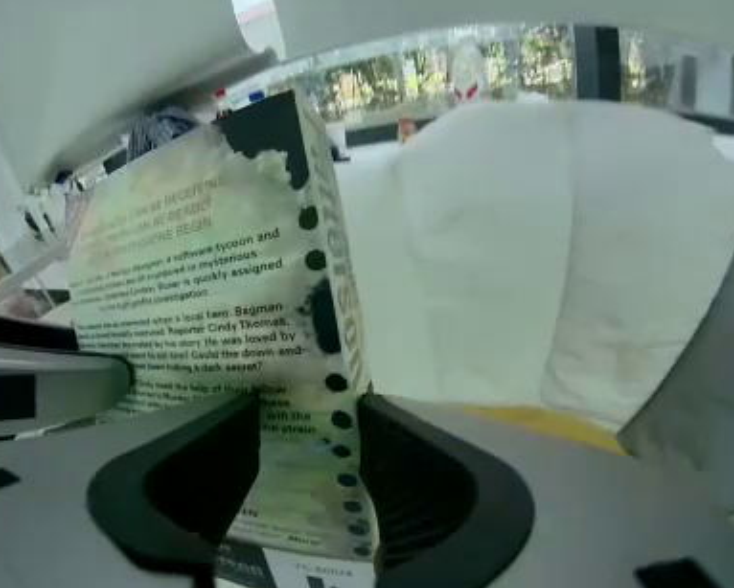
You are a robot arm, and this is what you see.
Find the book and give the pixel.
(206,284)
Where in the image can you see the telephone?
telephone not visible
